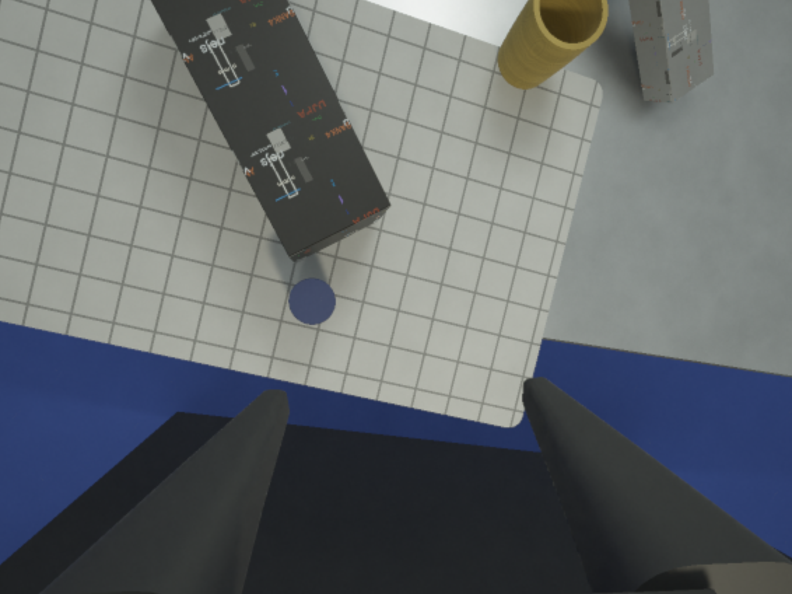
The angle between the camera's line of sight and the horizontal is 81 deg.
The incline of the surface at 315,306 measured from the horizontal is 0 deg.
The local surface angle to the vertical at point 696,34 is 63 deg.
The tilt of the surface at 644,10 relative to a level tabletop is 90 deg.
